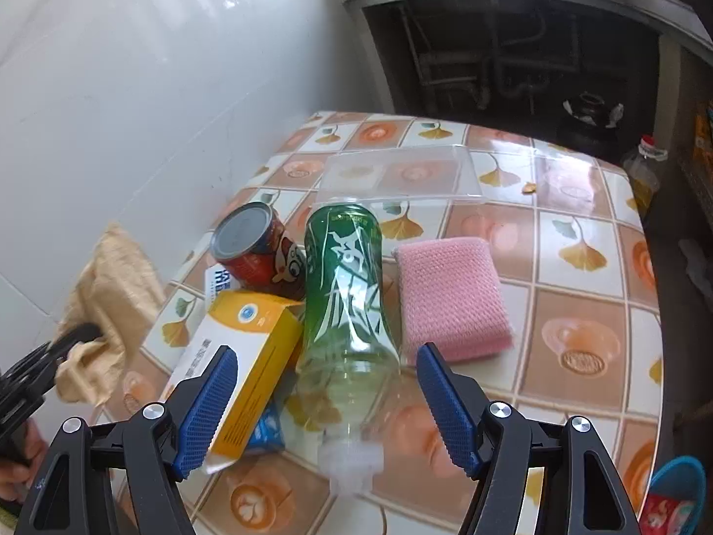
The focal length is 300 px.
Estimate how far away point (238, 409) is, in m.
0.17
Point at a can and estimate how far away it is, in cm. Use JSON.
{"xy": [250, 242], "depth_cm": 22.6}
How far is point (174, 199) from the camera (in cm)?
40.8
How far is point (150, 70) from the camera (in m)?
0.31
